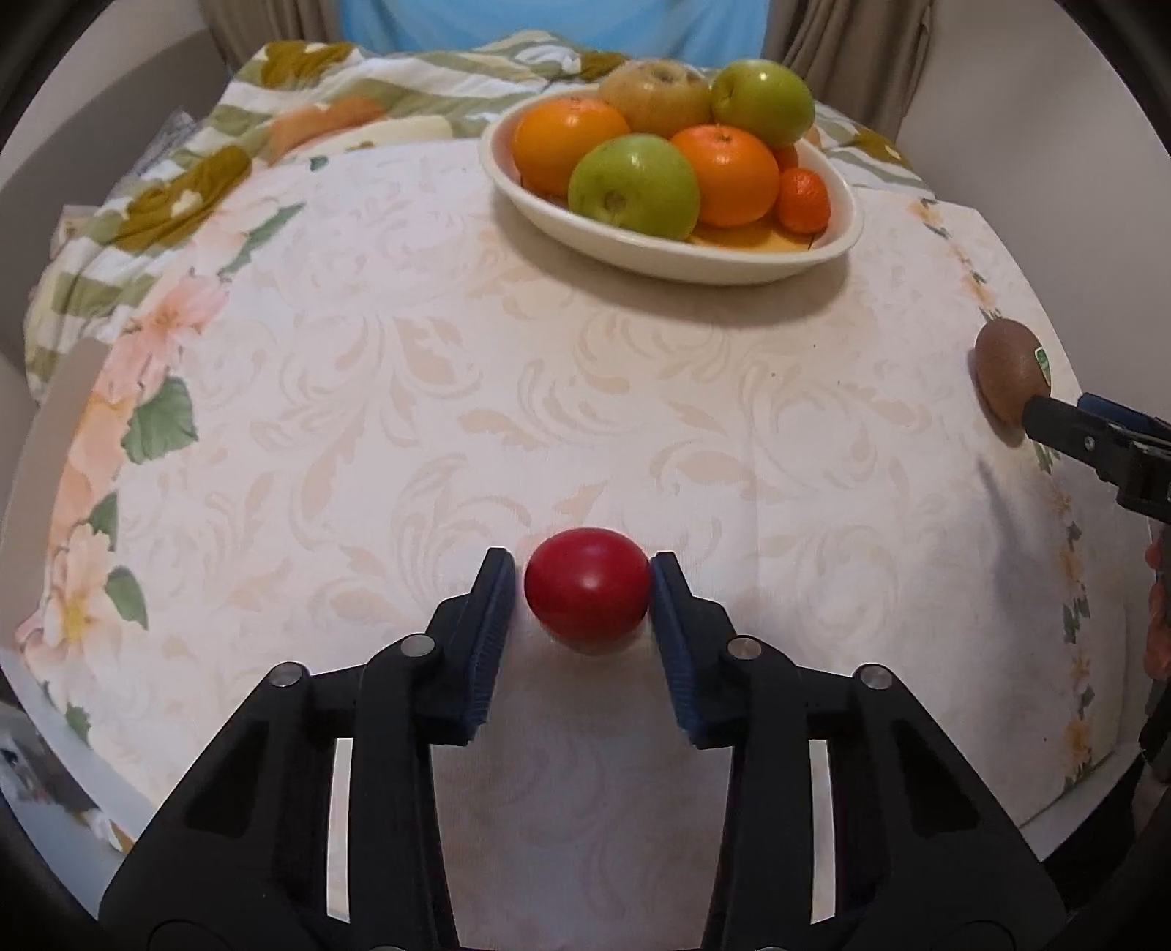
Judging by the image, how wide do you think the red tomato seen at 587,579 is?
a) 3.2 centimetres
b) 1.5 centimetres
a
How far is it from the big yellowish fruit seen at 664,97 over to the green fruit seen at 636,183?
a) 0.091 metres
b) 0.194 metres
a
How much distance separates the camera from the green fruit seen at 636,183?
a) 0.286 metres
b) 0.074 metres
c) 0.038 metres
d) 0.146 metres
d
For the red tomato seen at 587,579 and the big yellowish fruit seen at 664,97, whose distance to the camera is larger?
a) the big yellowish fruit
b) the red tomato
a
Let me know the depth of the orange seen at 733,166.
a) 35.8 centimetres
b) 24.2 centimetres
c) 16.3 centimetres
c
